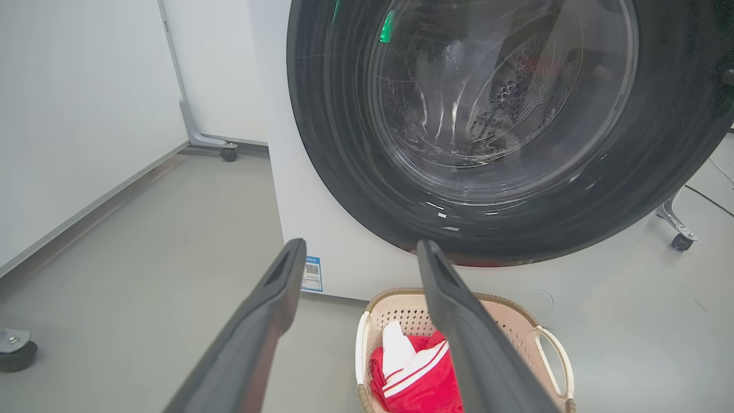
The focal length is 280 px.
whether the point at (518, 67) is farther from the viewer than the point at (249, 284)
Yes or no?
No.
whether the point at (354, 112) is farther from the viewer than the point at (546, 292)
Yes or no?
No.
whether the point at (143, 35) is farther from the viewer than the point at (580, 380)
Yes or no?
Yes.
